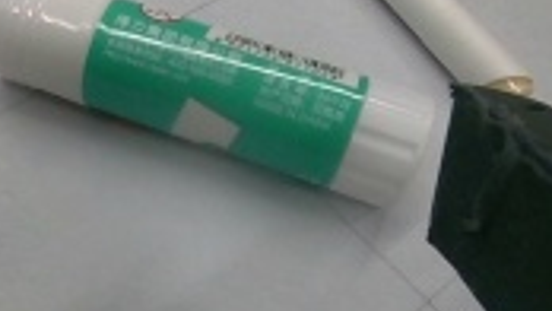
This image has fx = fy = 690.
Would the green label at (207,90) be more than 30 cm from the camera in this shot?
no
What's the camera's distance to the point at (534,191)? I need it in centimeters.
9.1 cm
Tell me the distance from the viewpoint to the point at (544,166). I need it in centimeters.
9.0 cm
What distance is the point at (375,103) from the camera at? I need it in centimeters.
14.3 cm
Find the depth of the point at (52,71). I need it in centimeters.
14.4 cm
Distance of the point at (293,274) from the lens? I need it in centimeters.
14.4 cm
